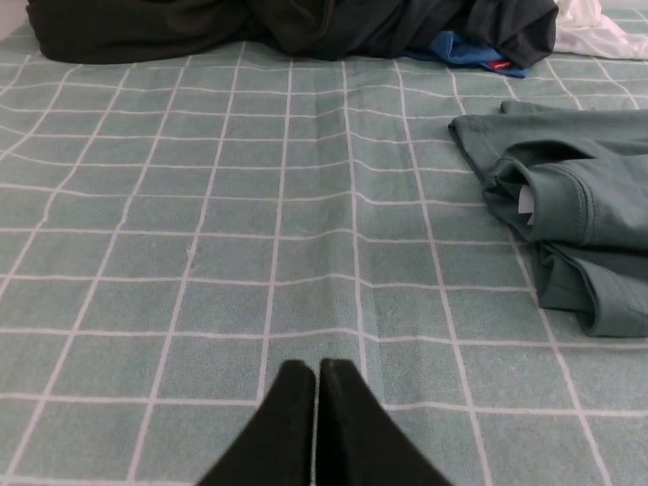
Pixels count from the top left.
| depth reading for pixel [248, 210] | 38.0cm. |
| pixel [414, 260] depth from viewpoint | 34.7cm. |
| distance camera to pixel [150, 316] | 30.7cm. |
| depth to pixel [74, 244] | 34.9cm. |
